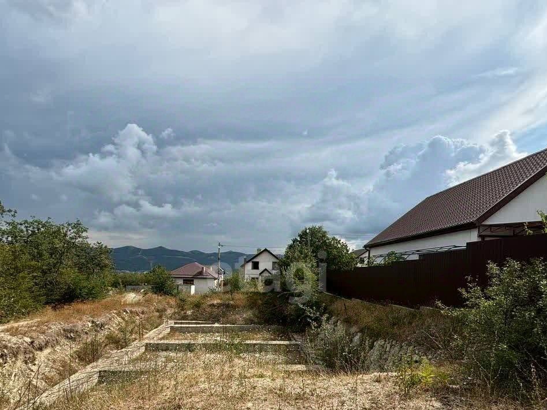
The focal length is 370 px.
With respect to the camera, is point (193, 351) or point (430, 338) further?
point (193, 351)

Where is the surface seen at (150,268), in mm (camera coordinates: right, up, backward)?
(-9376, -4878, -28262)

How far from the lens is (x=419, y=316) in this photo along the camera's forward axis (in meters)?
9.27

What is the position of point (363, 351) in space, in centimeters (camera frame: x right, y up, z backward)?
(200, -329, -840)

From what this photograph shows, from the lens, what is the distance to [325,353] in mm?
8696

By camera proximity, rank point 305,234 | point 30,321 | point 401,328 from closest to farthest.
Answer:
1. point 401,328
2. point 30,321
3. point 305,234

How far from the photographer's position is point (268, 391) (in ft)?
16.7

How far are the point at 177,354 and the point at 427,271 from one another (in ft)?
22.7

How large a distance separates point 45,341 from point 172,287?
14771 mm

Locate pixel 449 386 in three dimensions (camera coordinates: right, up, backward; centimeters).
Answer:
(220, -227, -472)

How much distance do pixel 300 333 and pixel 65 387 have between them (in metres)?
10.9

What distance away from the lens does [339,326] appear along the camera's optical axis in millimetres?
10166

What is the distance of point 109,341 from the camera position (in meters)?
12.5

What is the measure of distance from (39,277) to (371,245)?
17.7m

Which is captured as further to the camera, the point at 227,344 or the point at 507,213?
the point at 507,213

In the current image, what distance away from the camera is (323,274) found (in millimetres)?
22498

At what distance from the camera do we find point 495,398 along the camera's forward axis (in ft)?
13.4

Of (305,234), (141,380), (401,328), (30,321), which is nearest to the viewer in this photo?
(141,380)

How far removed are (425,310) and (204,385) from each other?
6.27 m

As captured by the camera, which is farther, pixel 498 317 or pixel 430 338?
pixel 430 338

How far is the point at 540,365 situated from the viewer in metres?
4.25

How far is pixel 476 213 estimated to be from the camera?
525 inches

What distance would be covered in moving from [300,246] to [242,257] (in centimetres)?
4312
